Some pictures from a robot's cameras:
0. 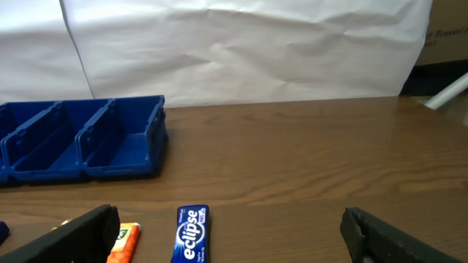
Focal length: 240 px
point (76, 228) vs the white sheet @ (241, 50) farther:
white sheet @ (241, 50)
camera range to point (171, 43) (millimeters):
532
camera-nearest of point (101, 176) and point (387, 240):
point (387, 240)
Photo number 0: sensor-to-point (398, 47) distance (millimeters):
587
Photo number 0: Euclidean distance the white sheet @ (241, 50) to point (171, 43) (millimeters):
157
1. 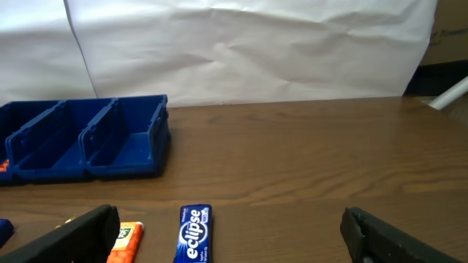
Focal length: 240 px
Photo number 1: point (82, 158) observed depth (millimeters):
344
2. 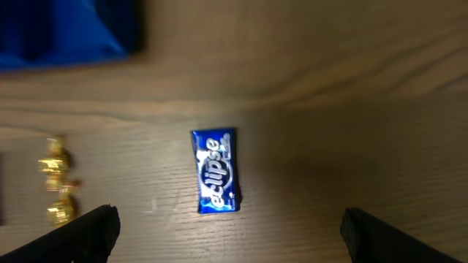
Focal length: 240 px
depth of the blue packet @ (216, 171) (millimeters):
216
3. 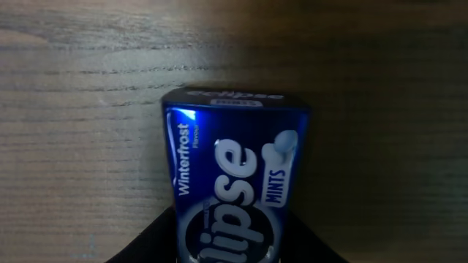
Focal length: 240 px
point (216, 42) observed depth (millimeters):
76
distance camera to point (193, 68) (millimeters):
78
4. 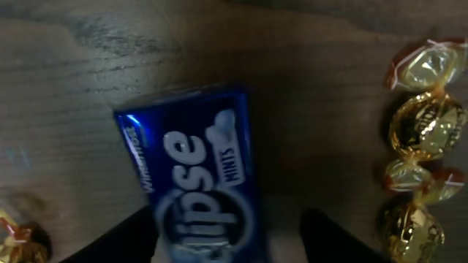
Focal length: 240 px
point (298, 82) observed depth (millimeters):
87
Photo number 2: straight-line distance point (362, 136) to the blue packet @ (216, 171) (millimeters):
149
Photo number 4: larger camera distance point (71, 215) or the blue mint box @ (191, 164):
point (71, 215)
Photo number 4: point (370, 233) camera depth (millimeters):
111
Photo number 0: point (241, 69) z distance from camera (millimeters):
578
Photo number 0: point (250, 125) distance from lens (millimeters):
526
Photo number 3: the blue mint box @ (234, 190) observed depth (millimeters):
65
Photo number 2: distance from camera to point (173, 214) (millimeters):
241
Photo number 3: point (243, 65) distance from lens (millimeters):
78
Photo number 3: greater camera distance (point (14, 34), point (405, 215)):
point (405, 215)
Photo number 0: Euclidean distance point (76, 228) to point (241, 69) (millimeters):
542
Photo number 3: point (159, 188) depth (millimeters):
93
